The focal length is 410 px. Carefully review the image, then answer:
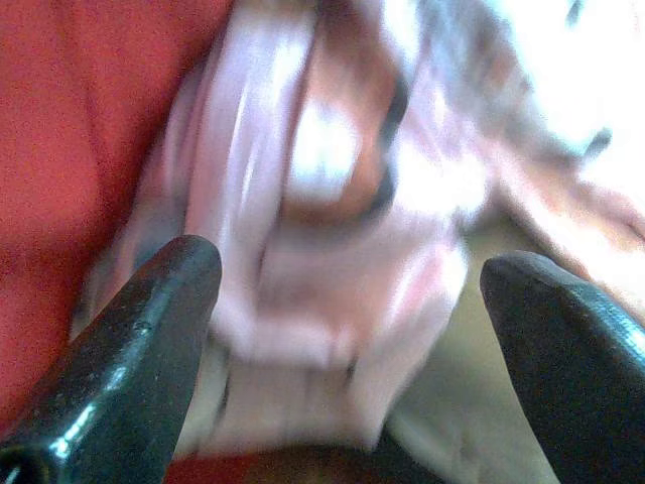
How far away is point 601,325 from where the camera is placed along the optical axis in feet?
0.21

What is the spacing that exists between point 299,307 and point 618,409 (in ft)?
0.51

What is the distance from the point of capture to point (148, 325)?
6.4cm

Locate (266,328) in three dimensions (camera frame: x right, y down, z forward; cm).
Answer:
(-2.8, 4.2, 20.0)

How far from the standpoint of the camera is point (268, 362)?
236 mm

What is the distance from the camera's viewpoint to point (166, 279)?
0.07 metres

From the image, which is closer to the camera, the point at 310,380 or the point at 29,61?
the point at 29,61

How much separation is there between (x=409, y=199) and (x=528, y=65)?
124 mm

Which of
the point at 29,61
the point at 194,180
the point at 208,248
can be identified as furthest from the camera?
the point at 194,180

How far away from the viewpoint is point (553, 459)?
0.07m

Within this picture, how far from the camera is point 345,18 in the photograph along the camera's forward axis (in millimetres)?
229

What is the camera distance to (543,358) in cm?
7.6

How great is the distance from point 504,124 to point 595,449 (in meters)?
0.21

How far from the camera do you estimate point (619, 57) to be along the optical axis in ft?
0.93

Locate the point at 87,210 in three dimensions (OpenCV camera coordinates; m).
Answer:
(-0.110, -0.015, 0.187)

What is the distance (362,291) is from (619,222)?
0.532ft

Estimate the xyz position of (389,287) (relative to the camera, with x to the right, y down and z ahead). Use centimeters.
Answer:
(3.4, 2.4, 21.1)

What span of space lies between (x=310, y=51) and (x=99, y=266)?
0.496ft

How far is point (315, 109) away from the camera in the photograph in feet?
0.62

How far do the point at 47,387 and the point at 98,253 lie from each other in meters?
0.17

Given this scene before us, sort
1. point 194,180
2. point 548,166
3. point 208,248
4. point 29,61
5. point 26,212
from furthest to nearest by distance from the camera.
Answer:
point 548,166
point 194,180
point 26,212
point 29,61
point 208,248

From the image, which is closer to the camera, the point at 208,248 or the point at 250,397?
the point at 208,248

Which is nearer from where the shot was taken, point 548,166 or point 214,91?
point 214,91
